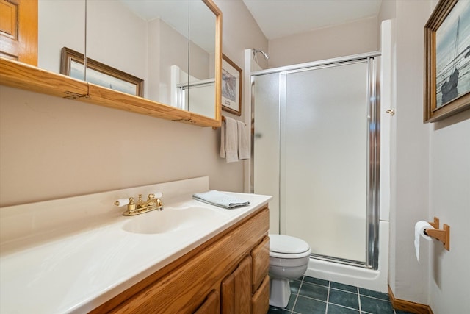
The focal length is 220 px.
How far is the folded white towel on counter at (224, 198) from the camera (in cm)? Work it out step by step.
Opposite edges: (195, 193), (247, 205)
True size ≈ 28.1 cm
Apparent size = √((247 − 195)² + (205 − 193)²) = 53 px
Distance = focal length × true size ÷ apparent size = 220 × 28.1 ÷ 53 = 116.6 cm
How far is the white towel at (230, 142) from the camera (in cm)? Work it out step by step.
Opposite edges: (228, 117), (229, 162)
True size ≈ 33.2 cm
Apparent size = √((229 − 228)² + (162 − 117)²) = 45 px
Distance = focal length × true size ÷ apparent size = 220 × 33.2 ÷ 45 = 162.3 cm
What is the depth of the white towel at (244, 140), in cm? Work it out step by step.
Opposite edges: (242, 121), (244, 159)
True size ≈ 30.4 cm
Apparent size = √((244 − 242)² + (159 − 121)²) = 38 px
Distance = focal length × true size ÷ apparent size = 220 × 30.4 ÷ 38 = 176.0 cm
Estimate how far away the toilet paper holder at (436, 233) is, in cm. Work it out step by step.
Opposite edges: (424, 231), (449, 250)
True size ≈ 16.2 cm
Apparent size = √((449 − 424)² + (250 − 231)²) = 31 px
Distance = focal length × true size ÷ apparent size = 220 × 16.2 ÷ 31 = 115.0 cm
